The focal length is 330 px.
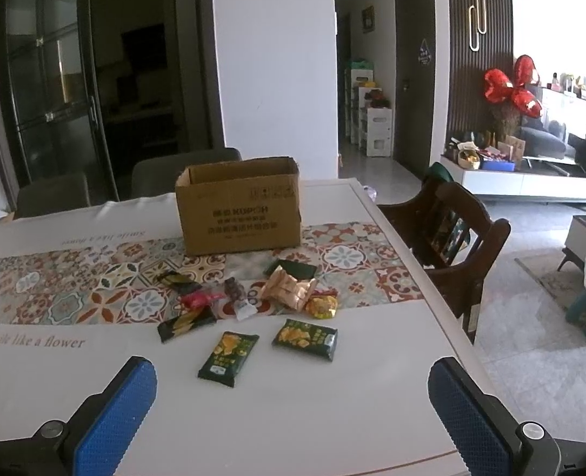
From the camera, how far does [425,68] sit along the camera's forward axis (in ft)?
8.90

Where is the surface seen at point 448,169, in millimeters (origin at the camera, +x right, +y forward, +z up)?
(1241, 2432, 565)

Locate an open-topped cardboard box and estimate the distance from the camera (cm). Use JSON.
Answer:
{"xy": [238, 207], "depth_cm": 60.6}

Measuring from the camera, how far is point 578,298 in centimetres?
126.6

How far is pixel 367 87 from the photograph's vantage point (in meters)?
3.80

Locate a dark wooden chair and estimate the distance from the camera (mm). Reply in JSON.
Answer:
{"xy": [450, 234], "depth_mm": 796}

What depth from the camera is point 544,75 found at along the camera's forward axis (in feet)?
7.06

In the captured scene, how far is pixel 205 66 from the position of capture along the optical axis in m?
1.47

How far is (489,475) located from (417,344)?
0.40 metres

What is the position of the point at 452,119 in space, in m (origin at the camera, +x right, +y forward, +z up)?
(1.319, 2.424, 1.002)

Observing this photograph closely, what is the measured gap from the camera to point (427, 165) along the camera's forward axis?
2.98 m

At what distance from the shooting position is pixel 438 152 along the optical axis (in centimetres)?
267.4

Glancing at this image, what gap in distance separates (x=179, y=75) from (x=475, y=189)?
2206 mm

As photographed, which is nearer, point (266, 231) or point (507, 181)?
point (266, 231)

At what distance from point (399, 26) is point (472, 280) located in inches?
137.27

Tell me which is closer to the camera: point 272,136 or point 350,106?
point 272,136

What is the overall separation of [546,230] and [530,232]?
0.21 metres

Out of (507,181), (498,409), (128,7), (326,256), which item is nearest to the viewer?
(498,409)

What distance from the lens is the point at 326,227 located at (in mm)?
734
